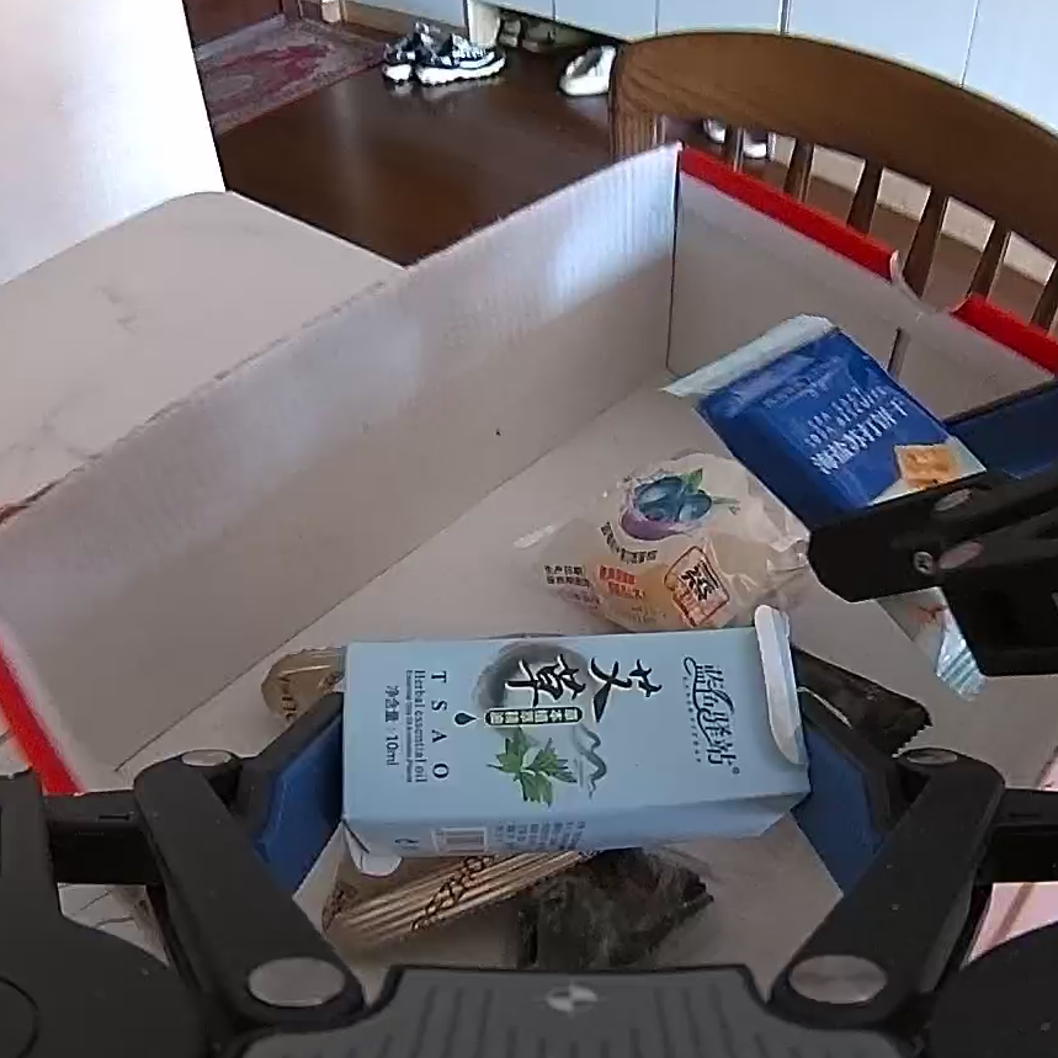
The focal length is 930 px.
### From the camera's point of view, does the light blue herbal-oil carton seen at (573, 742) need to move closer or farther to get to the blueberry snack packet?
Farther.

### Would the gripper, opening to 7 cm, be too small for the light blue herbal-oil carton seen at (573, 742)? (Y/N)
N.

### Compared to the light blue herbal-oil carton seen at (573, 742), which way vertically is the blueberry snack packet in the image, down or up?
Up.

